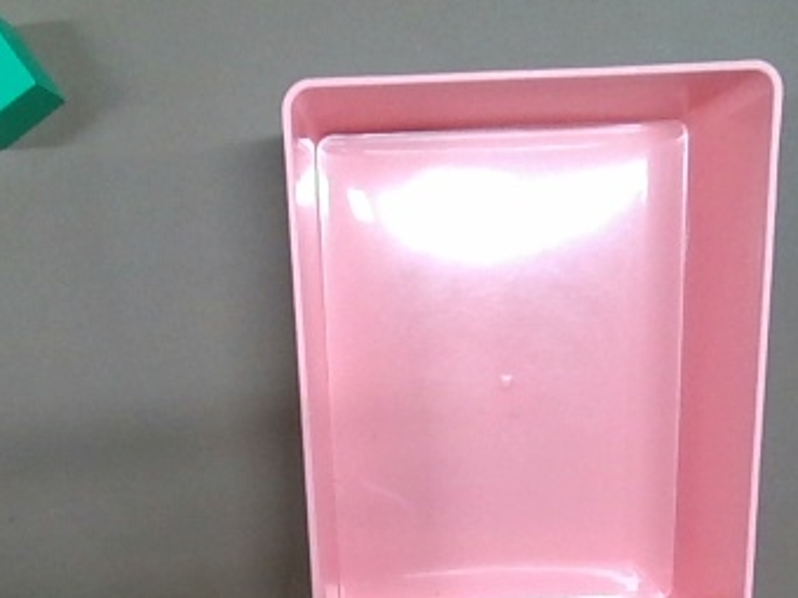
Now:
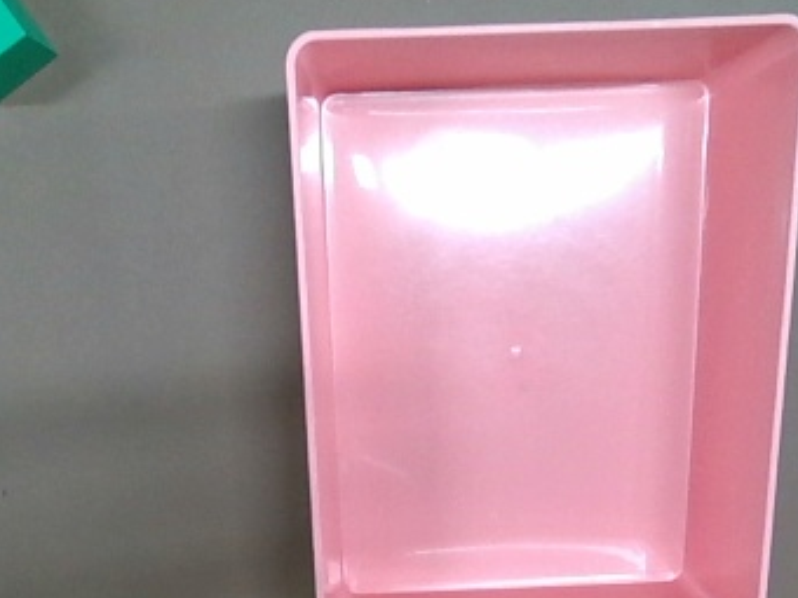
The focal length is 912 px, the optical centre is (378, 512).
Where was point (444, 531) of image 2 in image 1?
[439, 553]
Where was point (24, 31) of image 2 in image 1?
[34, 80]
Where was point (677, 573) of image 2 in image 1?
[666, 593]
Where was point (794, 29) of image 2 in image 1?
[764, 74]
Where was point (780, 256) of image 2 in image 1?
[756, 287]
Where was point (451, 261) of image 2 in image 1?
[443, 293]
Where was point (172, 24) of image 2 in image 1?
[175, 71]
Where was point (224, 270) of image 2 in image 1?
[224, 303]
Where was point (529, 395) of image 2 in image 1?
[519, 421]
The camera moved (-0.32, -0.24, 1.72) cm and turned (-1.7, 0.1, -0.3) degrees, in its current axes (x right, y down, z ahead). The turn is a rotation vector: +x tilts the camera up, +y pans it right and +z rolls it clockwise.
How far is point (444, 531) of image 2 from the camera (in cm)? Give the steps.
Same point in image 1: (439, 553)
Lens distortion: small
Without the rotation = (439, 553) rotated by (1.7, -0.1, 0.3) degrees = (437, 526)
Parallax in x = 437 − 444 = -7 px, too small to triangulate
Depth ≈ 57.9 cm
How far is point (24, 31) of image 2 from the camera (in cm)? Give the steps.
Same point in image 1: (34, 80)
Lens distortion: small
Without the rotation = (34, 80) rotated by (1.7, -0.1, 0.3) degrees = (29, 44)
Parallax in y = 44 − 31 = 13 px
Pixels from centre = 44 − 512 = -468 px
Depth = (focal length × move down − pixels from centre × move ahead) ÷ parallax = (912 × (-0.24) − (-468) × 1.72) ÷ 13 = (-218.88 − (-804.96)) ÷ 13 = 586.08 ÷ 13 = 45.1 cm
